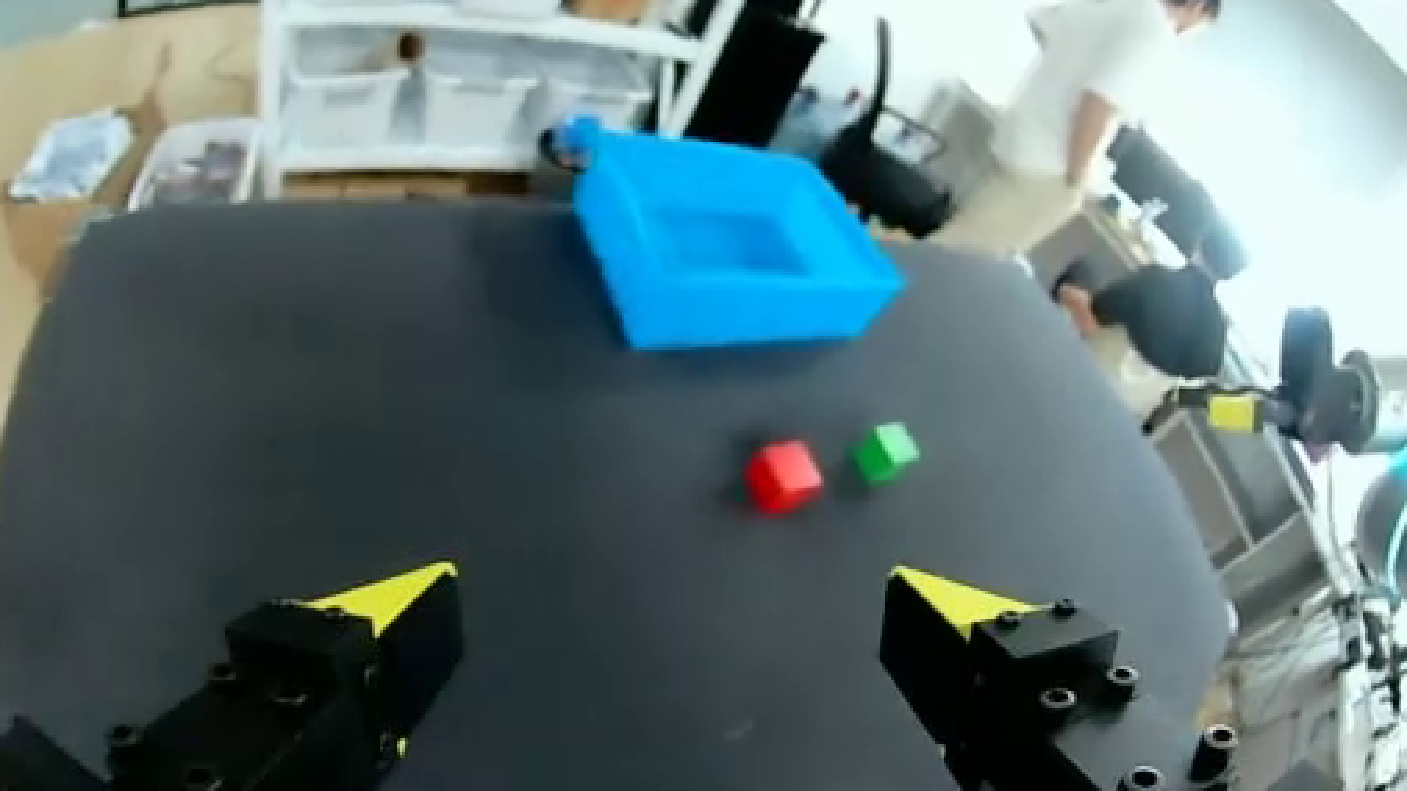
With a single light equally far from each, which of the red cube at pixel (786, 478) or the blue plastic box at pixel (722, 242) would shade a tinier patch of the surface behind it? the red cube
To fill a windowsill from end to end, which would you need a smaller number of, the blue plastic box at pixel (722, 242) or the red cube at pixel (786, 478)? the blue plastic box
